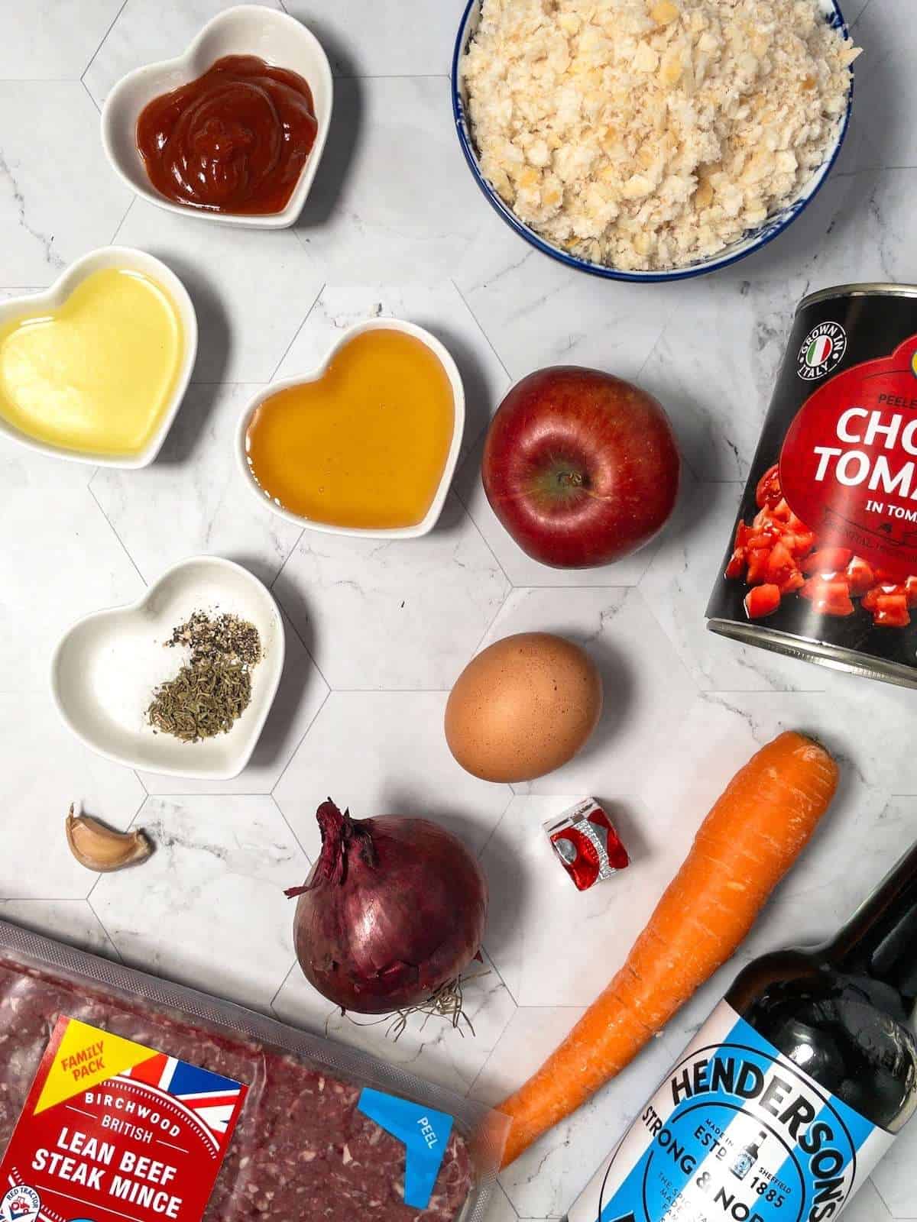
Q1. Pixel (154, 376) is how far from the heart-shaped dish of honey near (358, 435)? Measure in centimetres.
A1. Straight-line distance, the heart-shaped dish of honey near (358, 435) to pixel (154, 376): 7.6 cm.

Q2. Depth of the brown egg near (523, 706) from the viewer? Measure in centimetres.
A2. The camera is separated from the brown egg near (523, 706) by 44.0 cm.

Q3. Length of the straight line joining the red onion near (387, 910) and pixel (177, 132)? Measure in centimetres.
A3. The distance separating the red onion near (387, 910) and pixel (177, 132) is roughly 27.5 cm.

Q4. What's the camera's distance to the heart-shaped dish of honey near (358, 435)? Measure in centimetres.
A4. Measured from the camera, the heart-shaped dish of honey near (358, 435) is 47.2 cm away.

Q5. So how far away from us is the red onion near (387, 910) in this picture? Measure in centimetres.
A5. From where the picture was taken, the red onion near (387, 910) is about 44.5 cm away.

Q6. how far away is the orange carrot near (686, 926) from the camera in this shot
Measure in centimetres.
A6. The scene depth at the orange carrot near (686, 926) is 47.6 cm.

